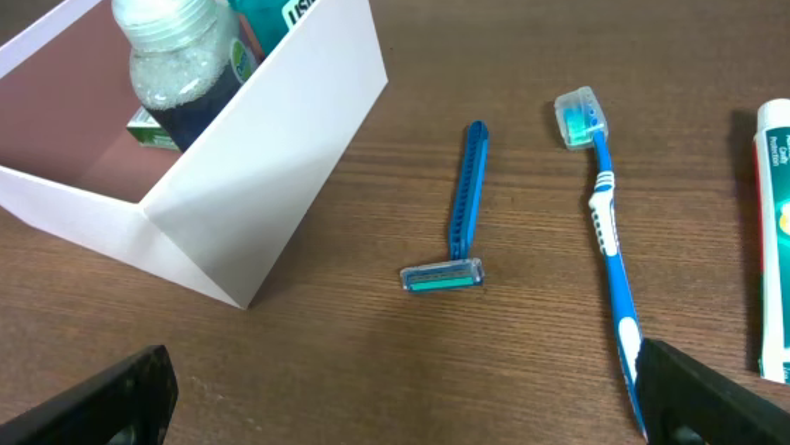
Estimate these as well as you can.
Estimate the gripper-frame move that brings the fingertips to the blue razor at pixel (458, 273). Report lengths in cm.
Right: 3.0 cm, down: 4.9 cm, forward: 11.1 cm.
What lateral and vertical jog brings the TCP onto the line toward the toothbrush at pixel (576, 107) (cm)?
Right: 10.5 cm, up: 1.2 cm.
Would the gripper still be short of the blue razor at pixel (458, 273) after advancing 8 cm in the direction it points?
Yes.
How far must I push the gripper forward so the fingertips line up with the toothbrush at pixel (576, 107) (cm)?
19.1 cm.
